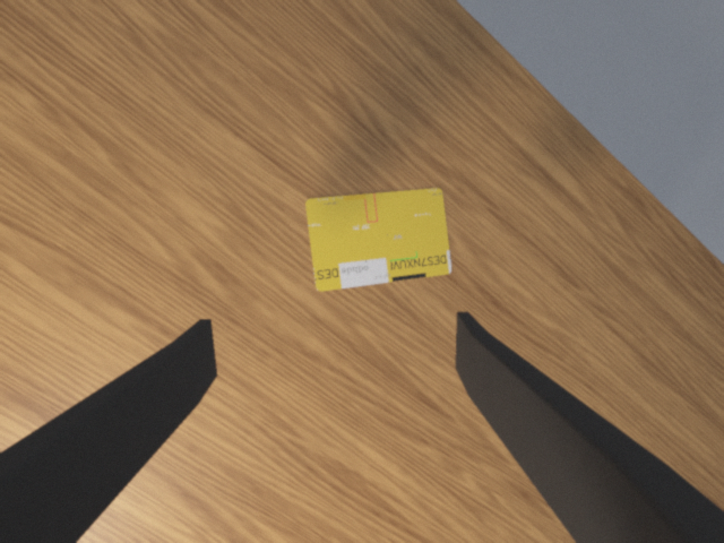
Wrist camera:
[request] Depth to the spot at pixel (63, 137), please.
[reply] about 23.0 cm
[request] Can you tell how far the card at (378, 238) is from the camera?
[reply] about 27.0 cm
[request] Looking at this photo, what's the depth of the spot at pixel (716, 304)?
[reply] about 33.5 cm
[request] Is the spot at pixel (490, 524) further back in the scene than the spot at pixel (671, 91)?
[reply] no
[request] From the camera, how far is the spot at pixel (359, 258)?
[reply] about 26.7 cm
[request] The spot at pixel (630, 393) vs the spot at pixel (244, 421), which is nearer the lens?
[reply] the spot at pixel (244, 421)
